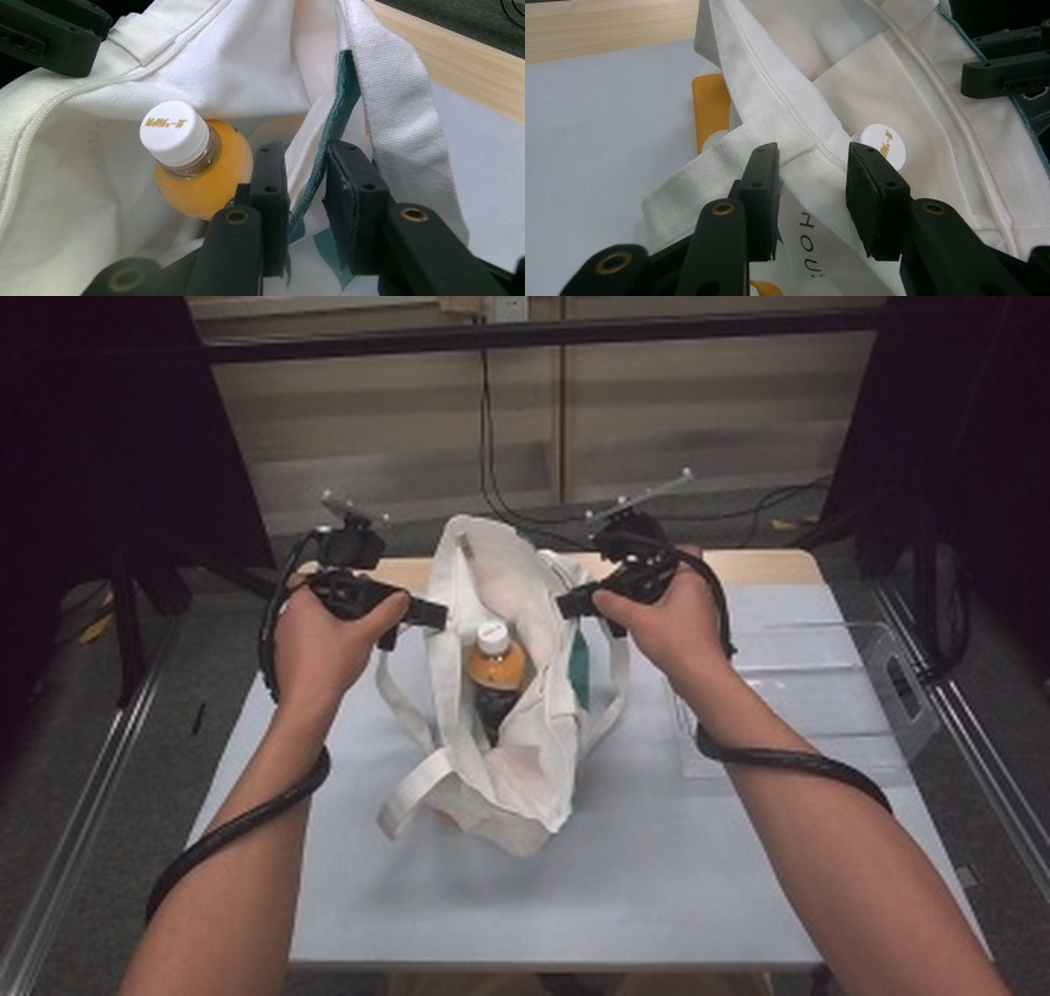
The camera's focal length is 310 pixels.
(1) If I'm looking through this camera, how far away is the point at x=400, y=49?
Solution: 8.5 cm
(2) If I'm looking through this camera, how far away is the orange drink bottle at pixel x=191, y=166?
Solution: 15.9 cm
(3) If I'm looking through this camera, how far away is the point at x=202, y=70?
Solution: 17.0 cm
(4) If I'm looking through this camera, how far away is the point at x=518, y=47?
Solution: 104.3 cm
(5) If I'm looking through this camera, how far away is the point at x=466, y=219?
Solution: 25.4 cm
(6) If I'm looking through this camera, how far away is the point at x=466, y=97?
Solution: 30.9 cm
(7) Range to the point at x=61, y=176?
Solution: 16.2 cm
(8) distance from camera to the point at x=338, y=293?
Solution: 24.7 cm
